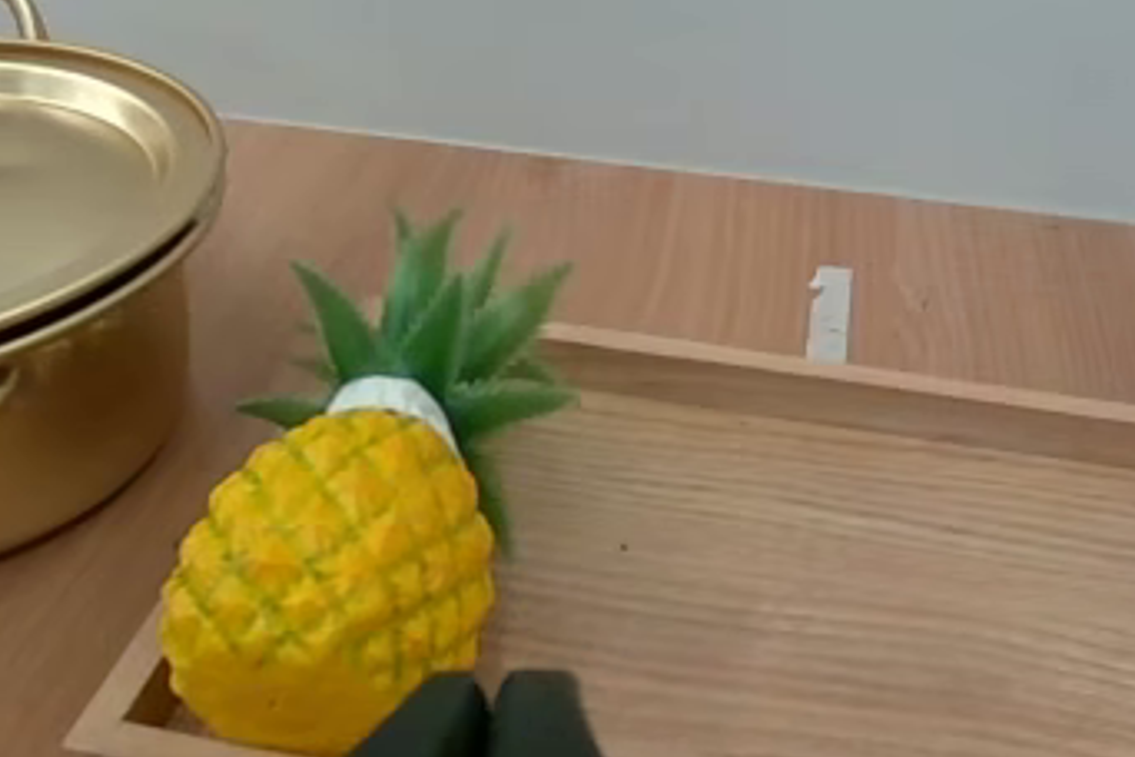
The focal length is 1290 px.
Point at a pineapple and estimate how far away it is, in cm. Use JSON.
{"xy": [336, 572], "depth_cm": 21.9}
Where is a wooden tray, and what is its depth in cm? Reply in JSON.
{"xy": [1027, 705], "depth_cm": 27.1}
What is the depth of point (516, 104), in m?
0.485
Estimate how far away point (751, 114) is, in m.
0.470
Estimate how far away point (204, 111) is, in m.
0.336
